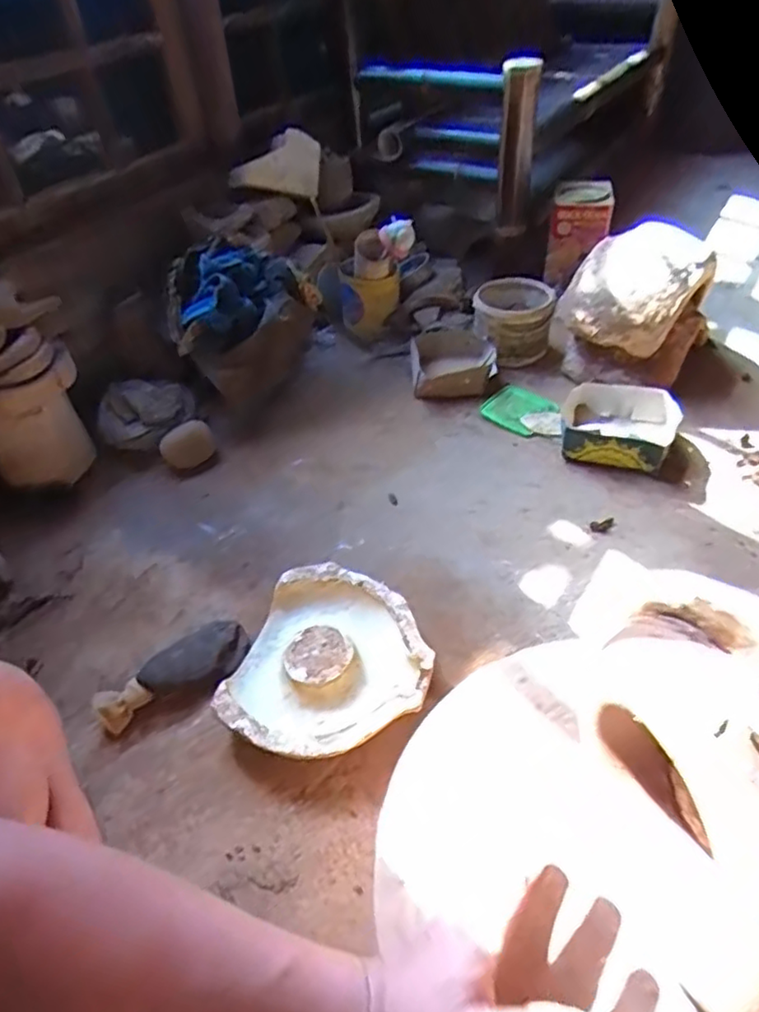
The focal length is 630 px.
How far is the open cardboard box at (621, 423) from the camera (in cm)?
126.2
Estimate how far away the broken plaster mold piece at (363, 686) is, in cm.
90.0
